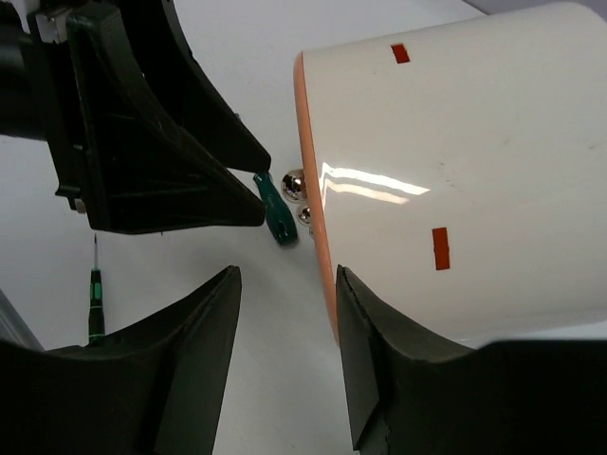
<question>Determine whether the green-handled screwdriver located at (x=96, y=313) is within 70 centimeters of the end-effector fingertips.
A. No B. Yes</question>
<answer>B</answer>
